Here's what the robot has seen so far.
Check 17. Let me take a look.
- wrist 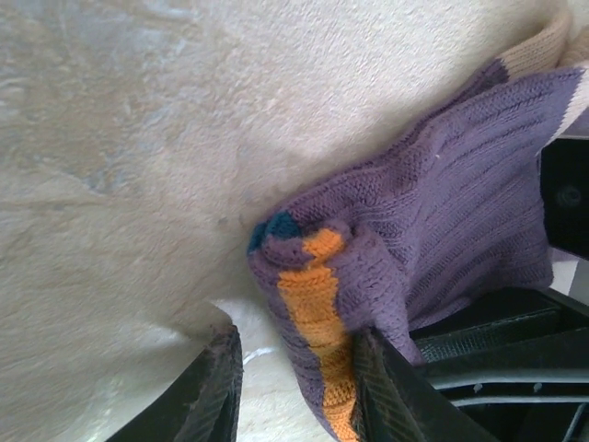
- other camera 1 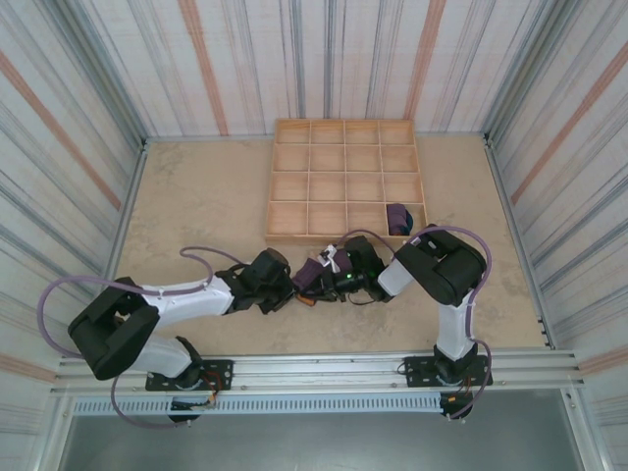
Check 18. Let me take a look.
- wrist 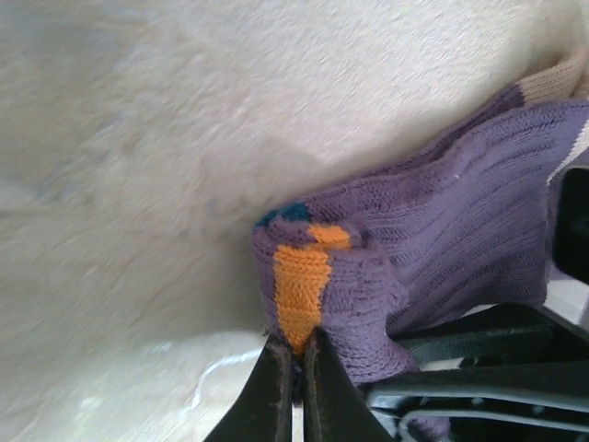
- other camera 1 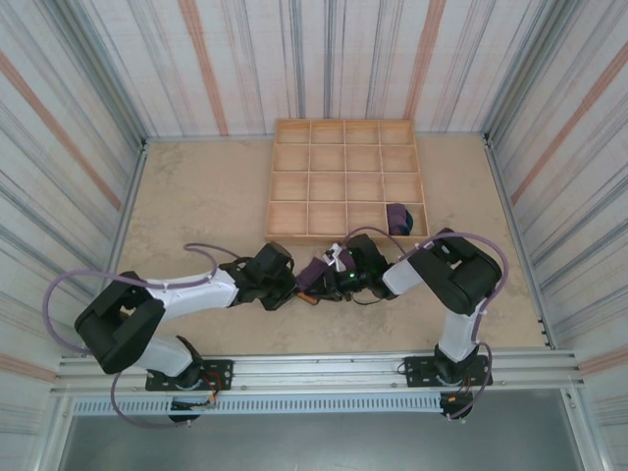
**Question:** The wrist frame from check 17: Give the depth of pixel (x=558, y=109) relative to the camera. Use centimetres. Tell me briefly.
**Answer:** Pixel (x=558, y=109) sits about 10.7 centimeters away.

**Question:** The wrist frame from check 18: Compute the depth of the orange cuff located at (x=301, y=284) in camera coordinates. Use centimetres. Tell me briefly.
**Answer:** That's 8.0 centimeters.

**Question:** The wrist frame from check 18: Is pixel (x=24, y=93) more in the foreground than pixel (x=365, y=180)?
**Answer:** Yes

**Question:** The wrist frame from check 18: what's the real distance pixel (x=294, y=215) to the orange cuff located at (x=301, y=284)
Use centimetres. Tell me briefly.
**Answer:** About 1.7 centimeters apart.

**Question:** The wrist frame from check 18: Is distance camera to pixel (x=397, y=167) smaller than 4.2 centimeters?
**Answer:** No

